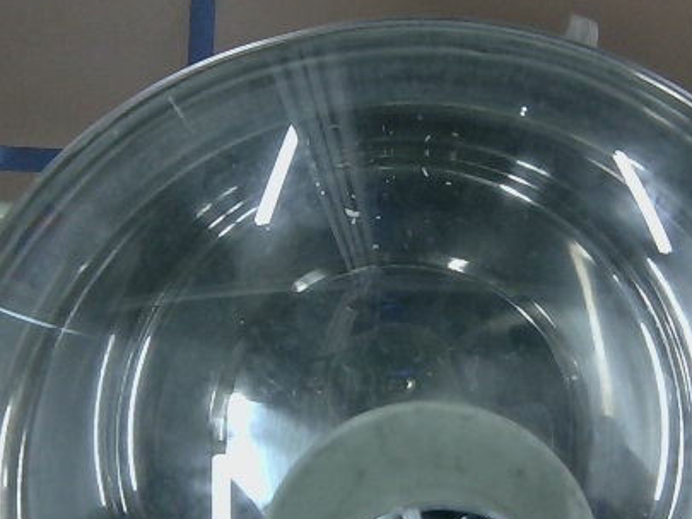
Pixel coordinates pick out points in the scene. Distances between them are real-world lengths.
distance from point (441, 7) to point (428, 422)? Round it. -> 21 centimetres.
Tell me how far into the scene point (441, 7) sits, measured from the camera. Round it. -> 32 centimetres.
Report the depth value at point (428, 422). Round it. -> 16 centimetres.
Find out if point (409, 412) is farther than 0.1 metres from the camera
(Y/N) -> Y.
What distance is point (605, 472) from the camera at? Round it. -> 27 centimetres.
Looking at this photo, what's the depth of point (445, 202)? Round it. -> 25 centimetres.
